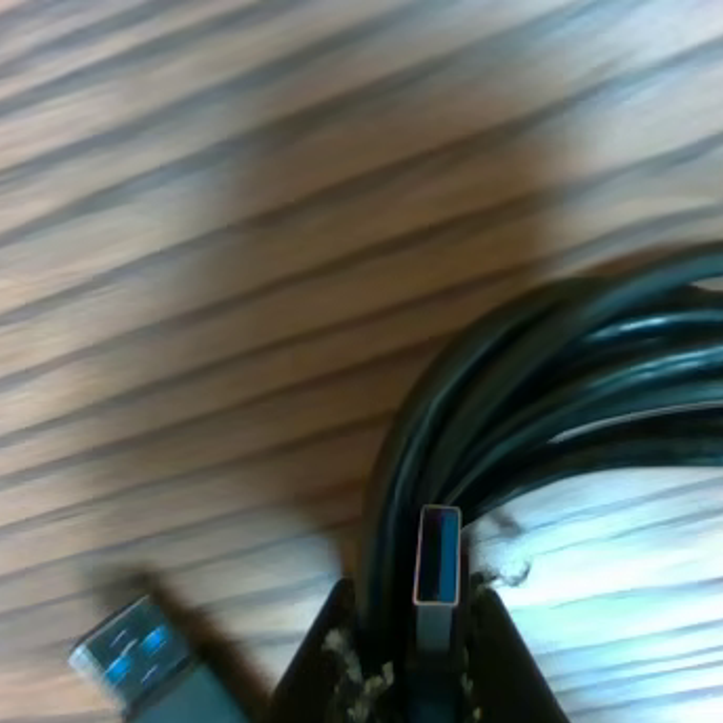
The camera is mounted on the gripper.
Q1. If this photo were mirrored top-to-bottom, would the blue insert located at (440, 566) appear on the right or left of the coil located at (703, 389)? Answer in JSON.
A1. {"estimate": "left"}

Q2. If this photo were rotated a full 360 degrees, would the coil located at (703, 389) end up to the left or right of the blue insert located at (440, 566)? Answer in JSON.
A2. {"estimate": "right"}

